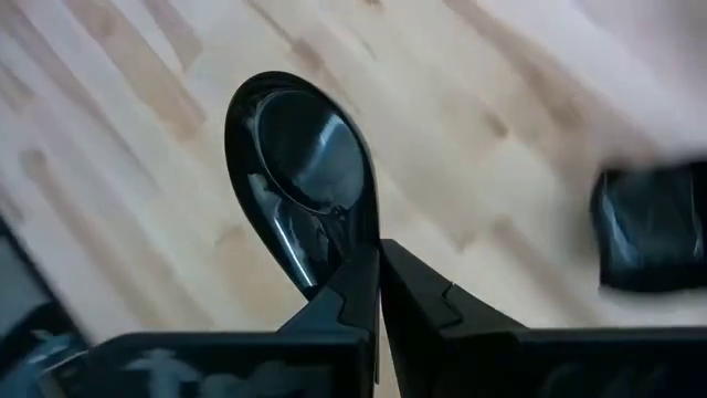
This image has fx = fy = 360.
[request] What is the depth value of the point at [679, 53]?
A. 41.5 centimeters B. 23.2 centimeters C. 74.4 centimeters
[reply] B. 23.2 centimeters
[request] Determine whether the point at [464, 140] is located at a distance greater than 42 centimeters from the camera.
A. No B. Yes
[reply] A. No
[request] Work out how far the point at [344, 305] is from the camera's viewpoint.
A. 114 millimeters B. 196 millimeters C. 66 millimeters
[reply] C. 66 millimeters
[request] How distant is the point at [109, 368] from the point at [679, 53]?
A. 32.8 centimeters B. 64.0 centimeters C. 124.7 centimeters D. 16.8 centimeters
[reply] A. 32.8 centimeters
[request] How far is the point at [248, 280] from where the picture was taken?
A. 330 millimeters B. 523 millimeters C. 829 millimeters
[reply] A. 330 millimeters
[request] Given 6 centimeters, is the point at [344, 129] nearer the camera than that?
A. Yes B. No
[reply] B. No
